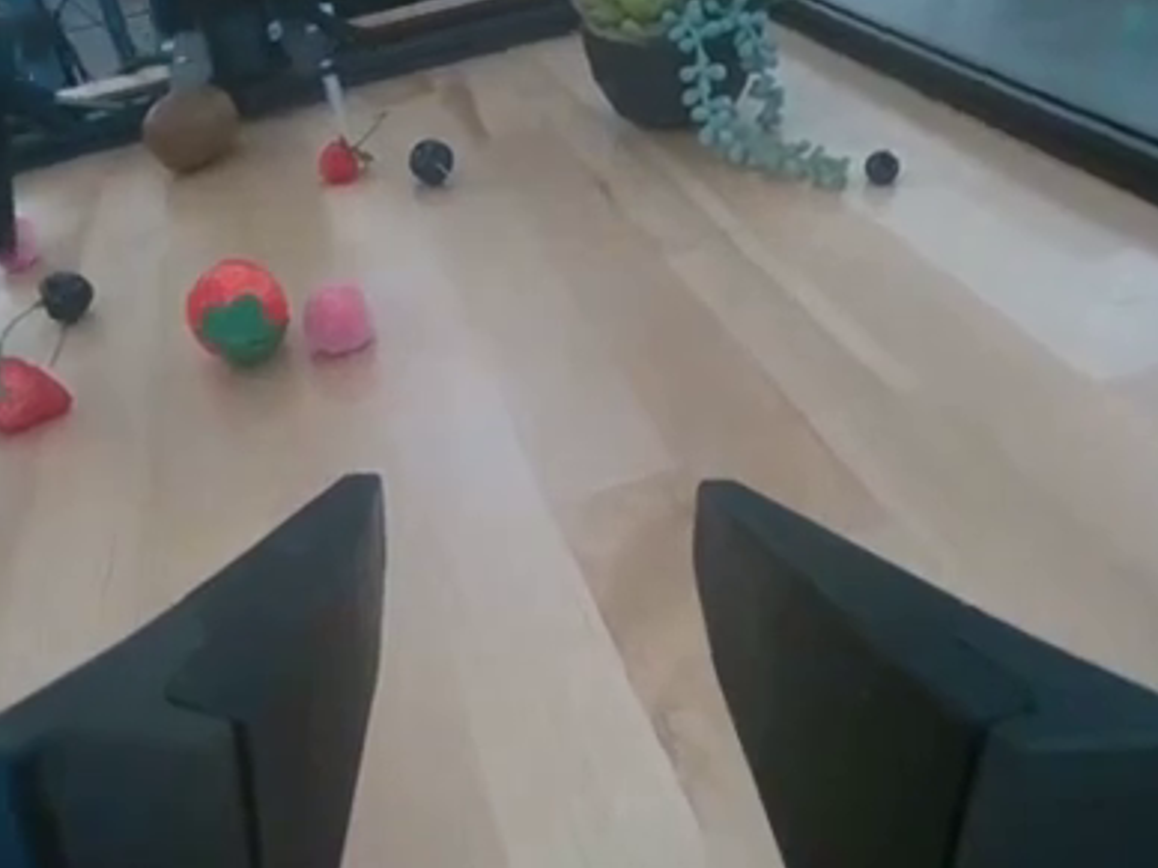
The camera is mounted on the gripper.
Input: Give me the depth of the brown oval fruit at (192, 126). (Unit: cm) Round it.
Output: Depth: 61 centimetres.
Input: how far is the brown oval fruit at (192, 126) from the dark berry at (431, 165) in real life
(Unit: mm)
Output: Straight line: 176 millimetres.
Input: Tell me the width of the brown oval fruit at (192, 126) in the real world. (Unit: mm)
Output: Looks like 59 millimetres.
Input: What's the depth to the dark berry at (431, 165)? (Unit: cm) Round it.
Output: I'd say 53 centimetres.
